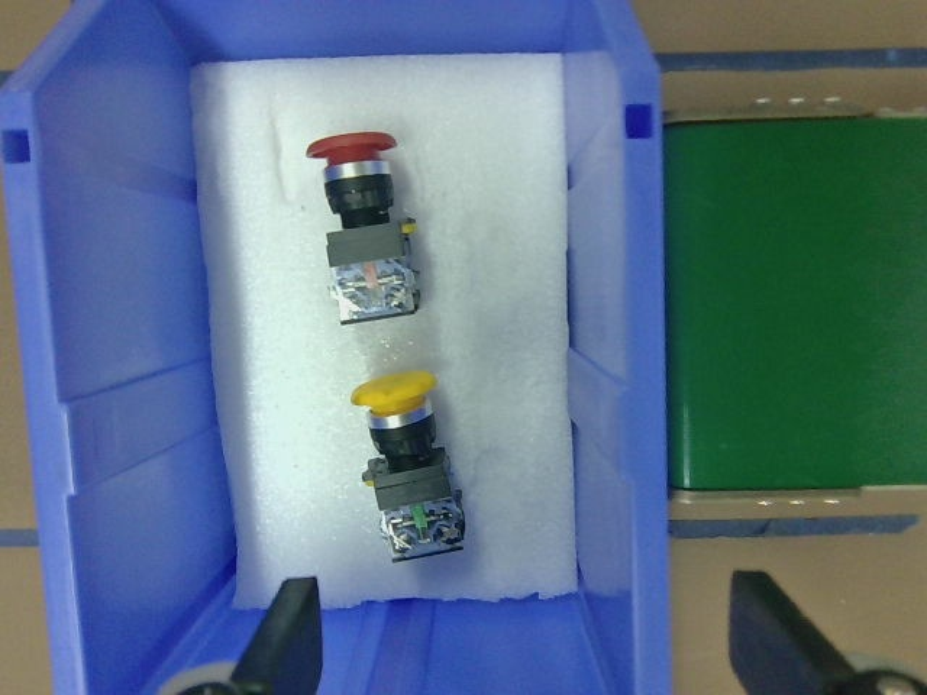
Measured end to end, the yellow button at [394, 394] is approximately 3.8 cm.
Along the camera's viewing axis, the yellow button at [394, 394] is 29.2 cm out.
